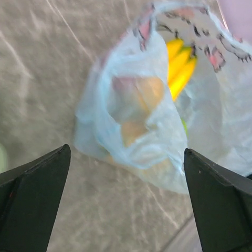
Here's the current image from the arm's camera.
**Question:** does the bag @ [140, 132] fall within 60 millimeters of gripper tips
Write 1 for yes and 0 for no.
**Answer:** 0

